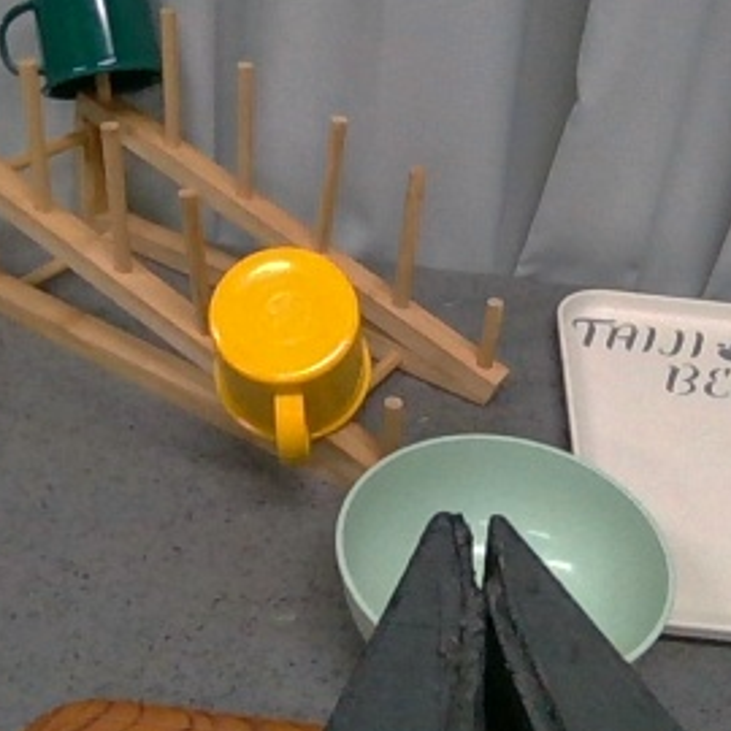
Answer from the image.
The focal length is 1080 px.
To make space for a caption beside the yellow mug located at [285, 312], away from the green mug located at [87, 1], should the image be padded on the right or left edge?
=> Right.
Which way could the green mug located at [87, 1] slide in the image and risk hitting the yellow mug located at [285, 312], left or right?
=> Right.
